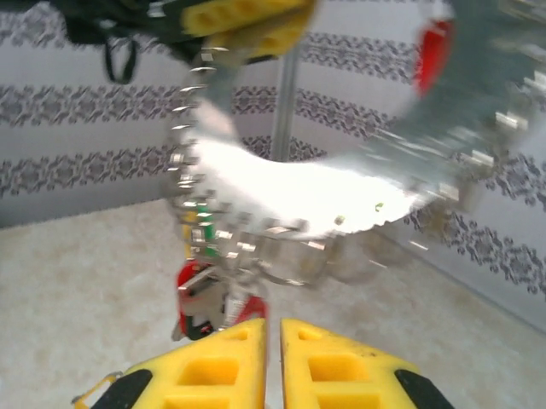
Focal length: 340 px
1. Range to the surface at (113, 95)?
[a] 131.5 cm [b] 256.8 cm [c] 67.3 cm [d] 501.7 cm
c
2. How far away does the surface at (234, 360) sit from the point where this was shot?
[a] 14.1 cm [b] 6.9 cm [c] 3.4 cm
b
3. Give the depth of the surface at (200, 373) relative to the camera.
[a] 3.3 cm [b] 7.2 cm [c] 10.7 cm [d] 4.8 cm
b
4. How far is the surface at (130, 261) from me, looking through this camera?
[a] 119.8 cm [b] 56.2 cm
b
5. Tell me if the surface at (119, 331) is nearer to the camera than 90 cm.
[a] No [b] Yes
b
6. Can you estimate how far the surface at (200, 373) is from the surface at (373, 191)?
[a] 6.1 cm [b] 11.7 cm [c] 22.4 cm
a
